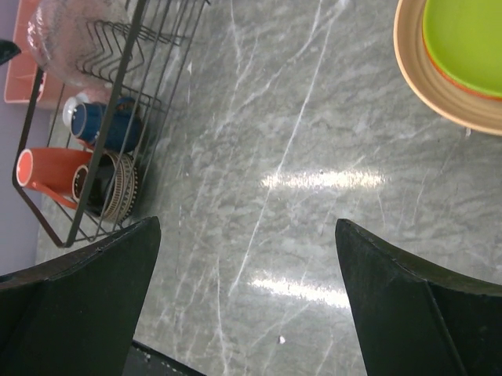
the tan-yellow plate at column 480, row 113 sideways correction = Right: 6.7 in.
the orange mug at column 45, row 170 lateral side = Left.
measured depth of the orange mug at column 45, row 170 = 18.1 in.
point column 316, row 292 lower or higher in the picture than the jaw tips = Lower.
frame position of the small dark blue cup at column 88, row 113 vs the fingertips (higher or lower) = Higher.
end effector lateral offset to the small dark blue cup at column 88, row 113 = Left: 8.8 in.
